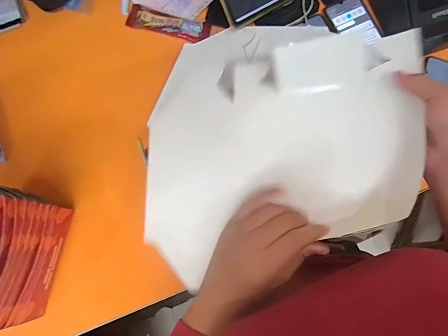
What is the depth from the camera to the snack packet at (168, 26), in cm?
60.9
